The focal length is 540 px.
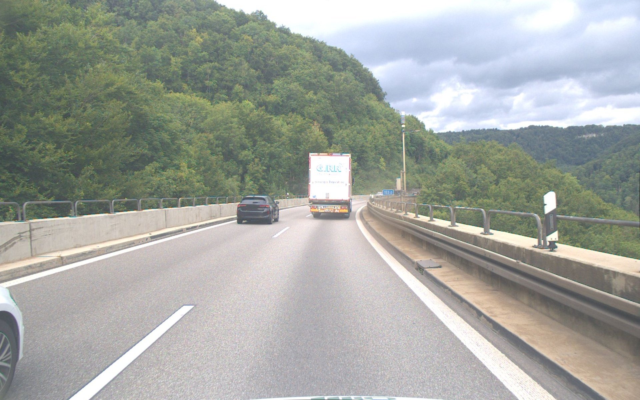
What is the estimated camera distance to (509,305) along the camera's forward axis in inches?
271

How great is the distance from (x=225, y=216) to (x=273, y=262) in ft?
61.4

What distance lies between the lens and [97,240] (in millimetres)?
14626

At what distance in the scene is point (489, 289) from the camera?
26.4 feet

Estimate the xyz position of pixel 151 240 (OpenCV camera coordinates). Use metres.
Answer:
(-5.54, 1.32, 17.14)

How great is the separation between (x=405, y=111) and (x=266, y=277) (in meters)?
12.1

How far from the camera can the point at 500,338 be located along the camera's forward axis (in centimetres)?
589

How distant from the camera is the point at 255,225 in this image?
25336 mm

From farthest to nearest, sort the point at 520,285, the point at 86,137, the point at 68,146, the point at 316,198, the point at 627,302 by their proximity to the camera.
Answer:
1. the point at 316,198
2. the point at 86,137
3. the point at 68,146
4. the point at 520,285
5. the point at 627,302

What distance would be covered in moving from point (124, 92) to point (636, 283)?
78.3 ft

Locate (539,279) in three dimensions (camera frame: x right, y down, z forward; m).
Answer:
(2.51, 0.92, 6.30)

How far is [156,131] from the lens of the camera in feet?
110

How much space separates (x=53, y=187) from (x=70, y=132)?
255 cm

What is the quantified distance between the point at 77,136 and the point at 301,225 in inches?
414

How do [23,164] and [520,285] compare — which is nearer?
[520,285]

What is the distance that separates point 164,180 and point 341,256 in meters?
16.0

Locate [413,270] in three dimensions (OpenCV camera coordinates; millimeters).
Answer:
(1811, 1445, 11040)

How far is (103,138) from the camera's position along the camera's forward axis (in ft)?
72.8

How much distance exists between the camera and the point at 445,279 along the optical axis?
30.0ft

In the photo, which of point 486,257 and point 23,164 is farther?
point 23,164

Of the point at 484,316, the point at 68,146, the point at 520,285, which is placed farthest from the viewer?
the point at 68,146

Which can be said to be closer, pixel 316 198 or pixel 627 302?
pixel 627 302

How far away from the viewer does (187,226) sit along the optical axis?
841 inches
